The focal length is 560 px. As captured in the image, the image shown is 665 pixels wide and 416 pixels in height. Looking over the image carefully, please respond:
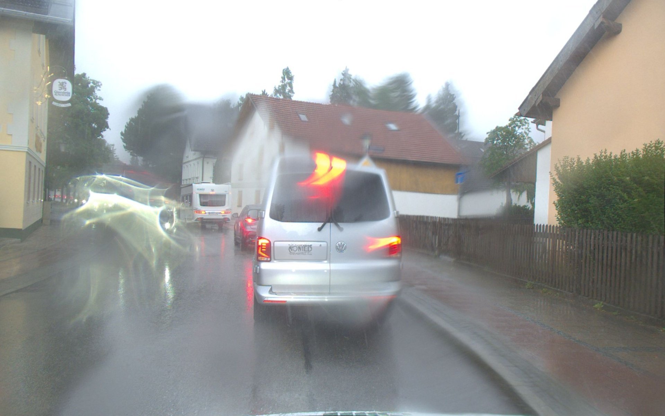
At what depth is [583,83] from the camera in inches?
538

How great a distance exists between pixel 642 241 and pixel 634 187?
30.8 inches

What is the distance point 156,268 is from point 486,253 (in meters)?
11.6

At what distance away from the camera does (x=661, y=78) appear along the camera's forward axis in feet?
38.8

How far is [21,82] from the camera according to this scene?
1792 cm

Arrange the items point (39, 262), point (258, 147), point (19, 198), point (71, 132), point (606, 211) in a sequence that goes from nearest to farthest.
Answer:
point (606, 211) → point (39, 262) → point (19, 198) → point (71, 132) → point (258, 147)

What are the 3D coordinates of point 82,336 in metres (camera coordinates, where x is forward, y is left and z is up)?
(6.51, 2.98, -1.46)

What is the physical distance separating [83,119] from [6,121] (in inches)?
674

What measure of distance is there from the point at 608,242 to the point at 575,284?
1.10 meters

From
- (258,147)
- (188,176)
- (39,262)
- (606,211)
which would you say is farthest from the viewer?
(188,176)

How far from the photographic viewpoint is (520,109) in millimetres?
14650

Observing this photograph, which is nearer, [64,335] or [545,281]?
[64,335]

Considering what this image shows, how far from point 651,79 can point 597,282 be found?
5888 mm

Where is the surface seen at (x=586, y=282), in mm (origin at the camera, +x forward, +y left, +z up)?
(8633, -3841, -1144)

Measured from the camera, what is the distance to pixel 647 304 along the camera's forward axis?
7.30m

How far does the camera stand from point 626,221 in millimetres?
8019

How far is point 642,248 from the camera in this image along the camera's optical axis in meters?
7.38

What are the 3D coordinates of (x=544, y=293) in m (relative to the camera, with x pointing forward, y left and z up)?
(9.64, -3.57, -1.45)

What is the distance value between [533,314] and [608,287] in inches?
57.9

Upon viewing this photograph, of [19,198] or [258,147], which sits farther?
[258,147]

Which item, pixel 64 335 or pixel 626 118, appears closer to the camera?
pixel 64 335

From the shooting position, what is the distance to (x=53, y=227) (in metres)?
27.1

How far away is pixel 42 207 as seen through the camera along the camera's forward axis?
94.2 ft
